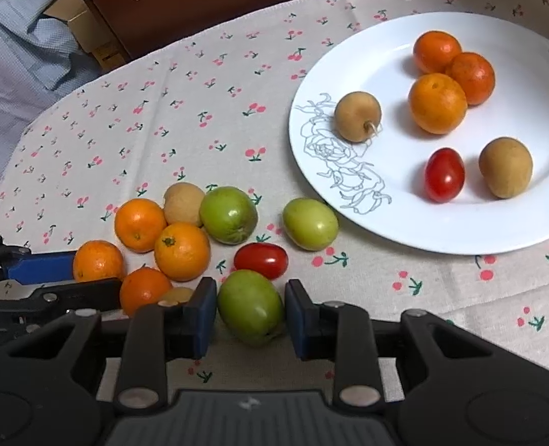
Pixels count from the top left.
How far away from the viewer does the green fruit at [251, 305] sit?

~13.8 centimeters

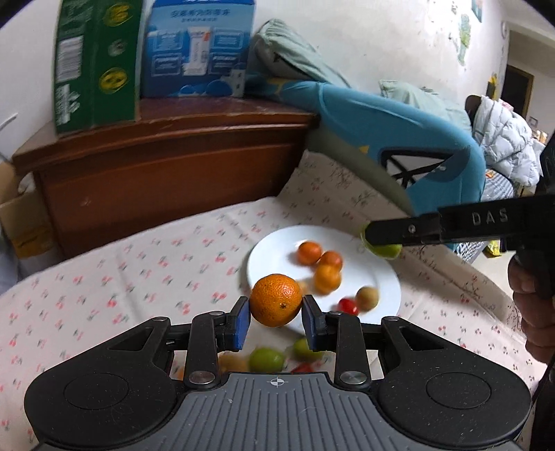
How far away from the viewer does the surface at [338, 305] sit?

~29.0 centimeters

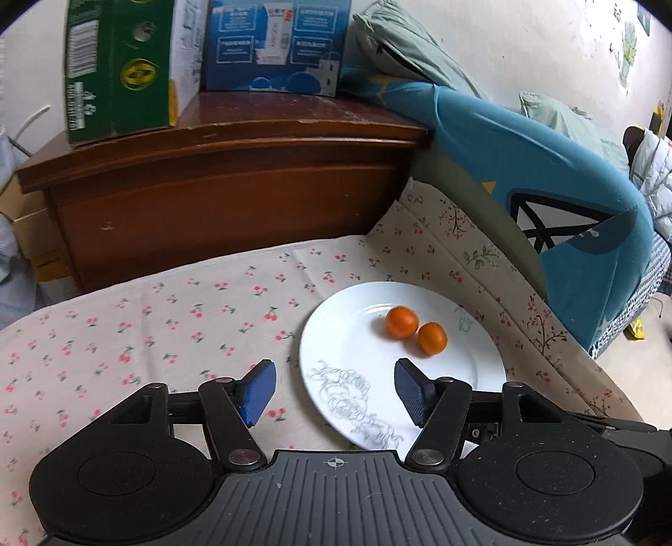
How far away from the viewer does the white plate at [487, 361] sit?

~29.4 centimeters

